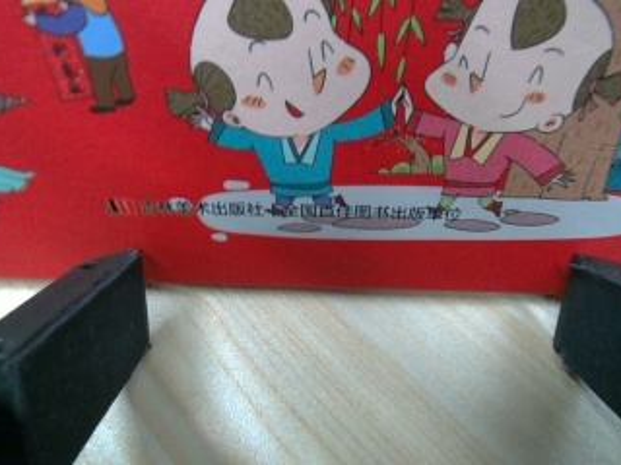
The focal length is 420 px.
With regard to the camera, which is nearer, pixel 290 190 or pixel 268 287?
pixel 290 190

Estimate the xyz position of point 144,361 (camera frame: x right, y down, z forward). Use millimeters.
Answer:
(-37, 29, 93)

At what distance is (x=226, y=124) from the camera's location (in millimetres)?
69

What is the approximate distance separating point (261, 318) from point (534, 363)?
0.062m

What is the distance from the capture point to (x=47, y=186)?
77 mm

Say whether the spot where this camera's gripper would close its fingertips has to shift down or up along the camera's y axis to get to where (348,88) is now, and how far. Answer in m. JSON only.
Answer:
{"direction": "up", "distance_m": 0.029}

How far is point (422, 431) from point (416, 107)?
0.064m

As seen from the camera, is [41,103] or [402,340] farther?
[402,340]

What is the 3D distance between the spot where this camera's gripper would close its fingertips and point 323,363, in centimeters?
3.1

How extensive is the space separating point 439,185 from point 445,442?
2.07 inches

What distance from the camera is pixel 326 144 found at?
7.0 cm

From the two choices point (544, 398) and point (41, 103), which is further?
point (544, 398)

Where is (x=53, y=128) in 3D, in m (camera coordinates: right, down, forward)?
(-0.043, -0.017, 0.070)

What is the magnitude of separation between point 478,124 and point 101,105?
60 millimetres

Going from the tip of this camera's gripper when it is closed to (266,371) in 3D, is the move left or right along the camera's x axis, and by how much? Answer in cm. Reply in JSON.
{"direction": "left", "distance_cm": 1.8}

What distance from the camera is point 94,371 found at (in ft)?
0.219

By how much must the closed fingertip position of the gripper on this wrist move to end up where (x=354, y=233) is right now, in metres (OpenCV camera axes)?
(0.000, -0.006, -0.033)

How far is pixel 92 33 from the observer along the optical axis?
0.201 ft

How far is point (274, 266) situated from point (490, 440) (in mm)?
57

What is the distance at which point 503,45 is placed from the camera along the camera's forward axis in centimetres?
6.0

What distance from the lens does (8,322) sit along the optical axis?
59 mm

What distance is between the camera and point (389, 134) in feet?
0.224

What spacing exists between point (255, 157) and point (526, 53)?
0.044m

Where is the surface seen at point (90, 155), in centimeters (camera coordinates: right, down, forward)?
(-3.8, -1.3, 7.3)

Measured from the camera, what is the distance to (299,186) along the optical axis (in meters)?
0.075
